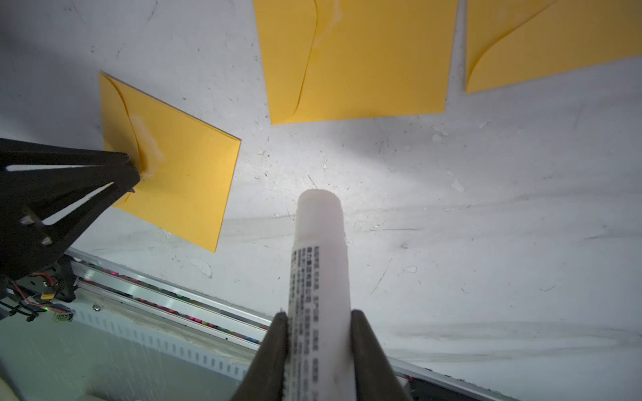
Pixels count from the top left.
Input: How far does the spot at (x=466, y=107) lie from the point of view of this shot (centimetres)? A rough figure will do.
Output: Along the camera's viewing axis, the spot at (x=466, y=107) is 13 cm out.
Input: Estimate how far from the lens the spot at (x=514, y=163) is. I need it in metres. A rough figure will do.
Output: The camera sees the spot at (x=514, y=163) at a depth of 0.14 m.
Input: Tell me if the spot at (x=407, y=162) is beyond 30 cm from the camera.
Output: nope
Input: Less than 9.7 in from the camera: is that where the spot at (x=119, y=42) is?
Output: yep
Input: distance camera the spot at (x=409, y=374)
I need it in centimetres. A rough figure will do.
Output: In this image, the depth of the spot at (x=409, y=374) is roughly 26 cm.
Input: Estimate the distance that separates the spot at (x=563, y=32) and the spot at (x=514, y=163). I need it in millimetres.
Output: The distance of the spot at (x=563, y=32) from the spot at (x=514, y=163) is about 65 mm.
